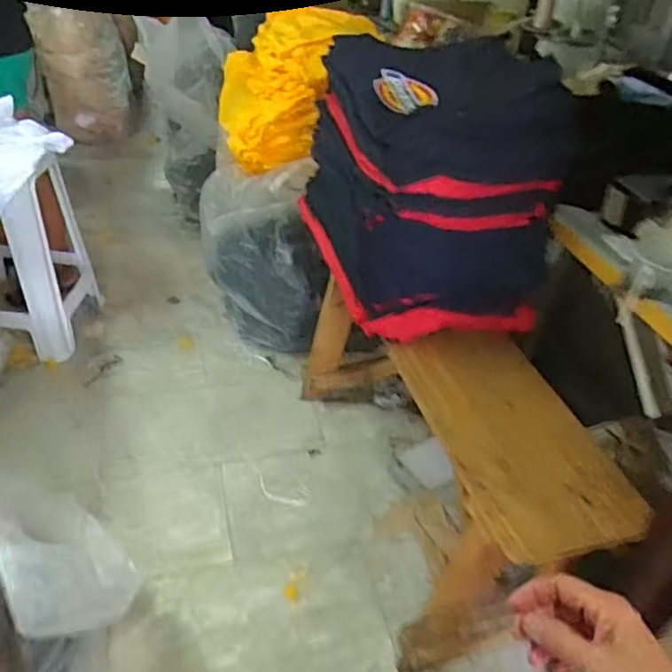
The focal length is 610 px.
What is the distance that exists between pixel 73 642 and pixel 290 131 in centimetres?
133.9

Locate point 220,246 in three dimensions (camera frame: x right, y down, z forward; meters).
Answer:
(-0.357, -0.278, 1.895)

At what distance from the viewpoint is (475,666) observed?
4.006 feet

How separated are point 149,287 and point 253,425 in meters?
0.656

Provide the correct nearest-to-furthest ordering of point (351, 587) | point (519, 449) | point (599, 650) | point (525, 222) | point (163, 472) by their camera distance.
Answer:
point (599, 650) < point (519, 449) < point (525, 222) < point (351, 587) < point (163, 472)

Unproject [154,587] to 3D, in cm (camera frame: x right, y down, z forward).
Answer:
(-39.0, 54.0, 132.0)

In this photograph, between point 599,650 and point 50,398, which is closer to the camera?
point 599,650

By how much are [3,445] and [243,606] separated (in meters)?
0.707

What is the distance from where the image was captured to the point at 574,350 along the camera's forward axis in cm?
173.3

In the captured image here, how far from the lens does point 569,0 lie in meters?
1.685

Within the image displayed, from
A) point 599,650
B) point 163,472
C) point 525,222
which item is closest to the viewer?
point 599,650

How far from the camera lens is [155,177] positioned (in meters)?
2.731

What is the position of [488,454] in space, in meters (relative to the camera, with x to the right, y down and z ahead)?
(0.264, 0.206, 1.068)

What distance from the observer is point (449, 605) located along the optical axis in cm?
114.7

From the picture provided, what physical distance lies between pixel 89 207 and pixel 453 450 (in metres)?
2.014

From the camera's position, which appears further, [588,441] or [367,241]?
[367,241]

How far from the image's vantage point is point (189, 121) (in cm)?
254.3

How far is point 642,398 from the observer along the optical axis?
1.185 meters

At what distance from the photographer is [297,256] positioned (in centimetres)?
182.9

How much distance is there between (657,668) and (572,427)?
0.768m

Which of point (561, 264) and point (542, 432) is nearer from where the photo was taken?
point (542, 432)

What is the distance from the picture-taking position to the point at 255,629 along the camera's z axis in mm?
1279

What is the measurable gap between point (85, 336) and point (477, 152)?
1.403 m
